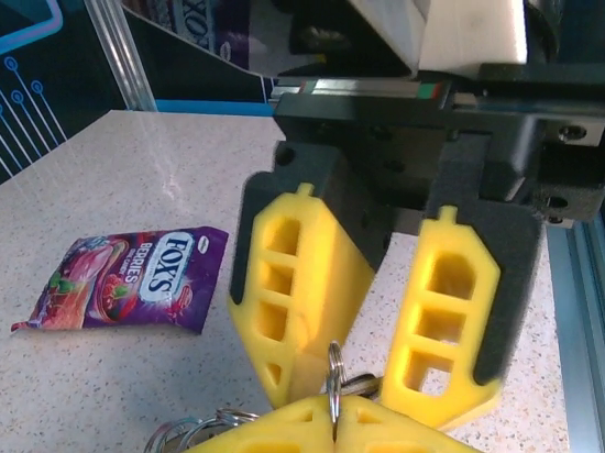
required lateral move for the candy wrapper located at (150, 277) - left
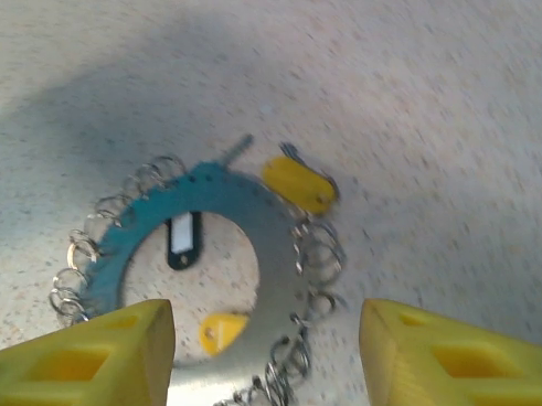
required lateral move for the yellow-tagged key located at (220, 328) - left
